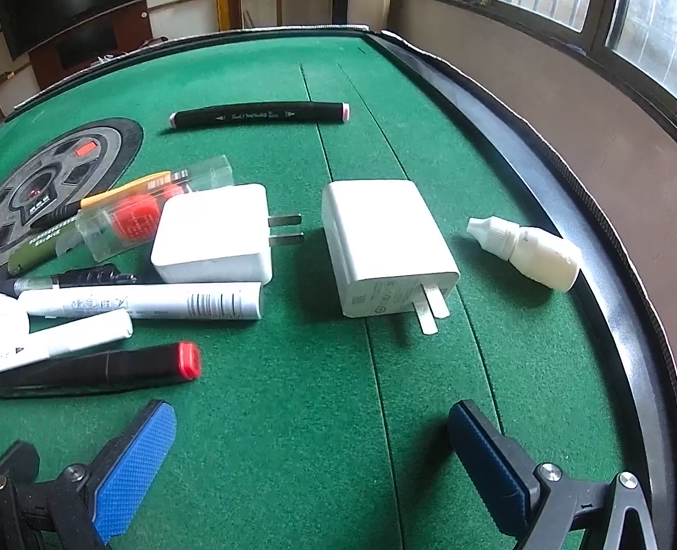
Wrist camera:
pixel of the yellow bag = Yellow bag not visible.
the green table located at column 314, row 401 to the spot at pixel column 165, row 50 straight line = 0.641m.
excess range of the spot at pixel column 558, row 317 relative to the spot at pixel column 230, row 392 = 0.031m.
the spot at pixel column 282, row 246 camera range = 0.152m.
